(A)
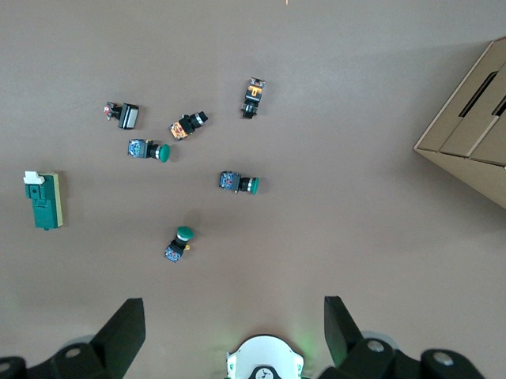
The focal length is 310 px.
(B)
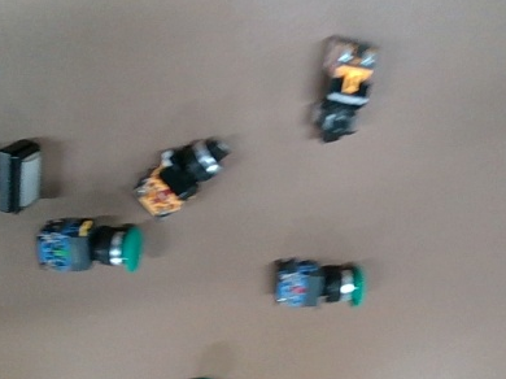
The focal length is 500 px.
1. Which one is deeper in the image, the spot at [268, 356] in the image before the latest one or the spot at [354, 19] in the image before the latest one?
spot at [268, 356] in the image before the latest one
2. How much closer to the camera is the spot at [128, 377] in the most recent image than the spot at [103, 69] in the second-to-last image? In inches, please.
4.6
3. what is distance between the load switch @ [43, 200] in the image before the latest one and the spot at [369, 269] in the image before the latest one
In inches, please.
28.8
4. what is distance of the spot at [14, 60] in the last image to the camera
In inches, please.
15.0
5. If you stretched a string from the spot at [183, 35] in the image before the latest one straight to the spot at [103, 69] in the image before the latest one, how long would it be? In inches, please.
7.1
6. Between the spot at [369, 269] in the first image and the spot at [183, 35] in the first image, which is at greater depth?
spot at [369, 269] in the first image
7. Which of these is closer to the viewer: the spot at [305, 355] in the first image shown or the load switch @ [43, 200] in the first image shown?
load switch @ [43, 200] in the first image shown
